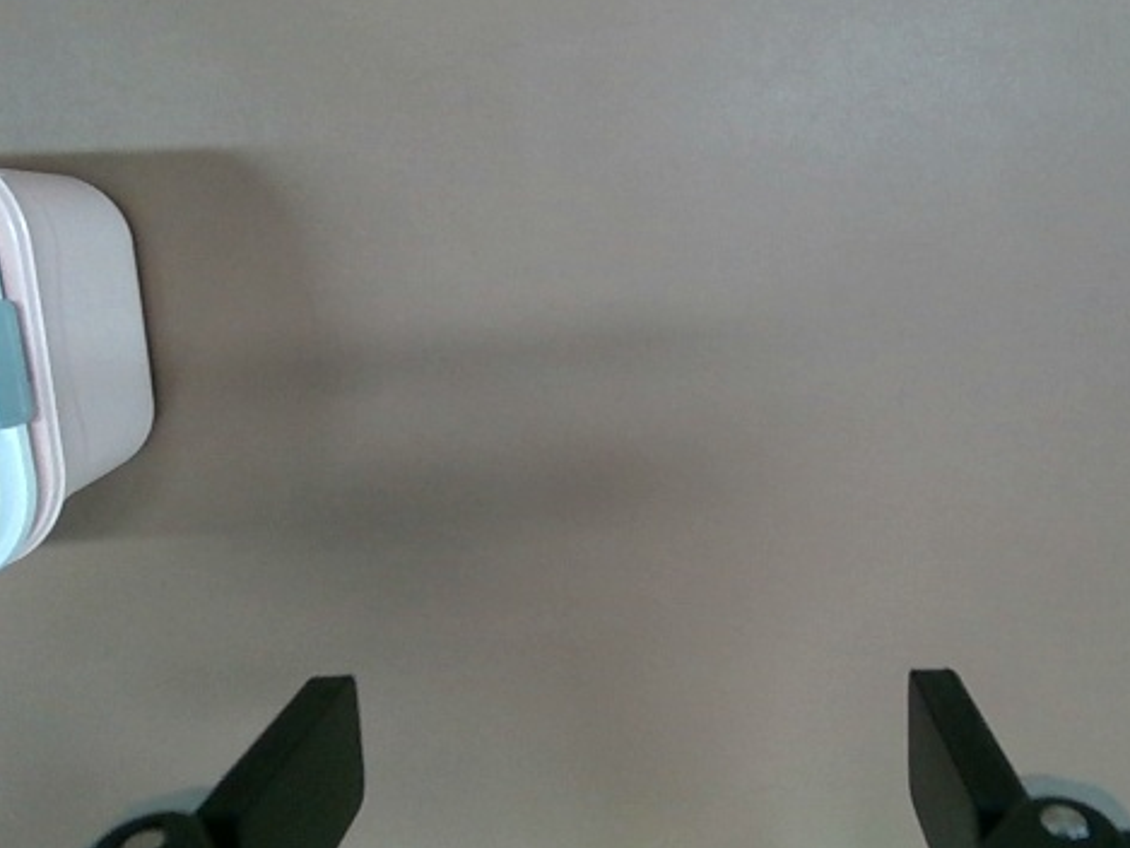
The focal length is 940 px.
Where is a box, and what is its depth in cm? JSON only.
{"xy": [66, 324], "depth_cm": 51.2}
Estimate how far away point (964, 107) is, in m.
0.579
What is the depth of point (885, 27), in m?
0.573
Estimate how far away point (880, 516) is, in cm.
62.7
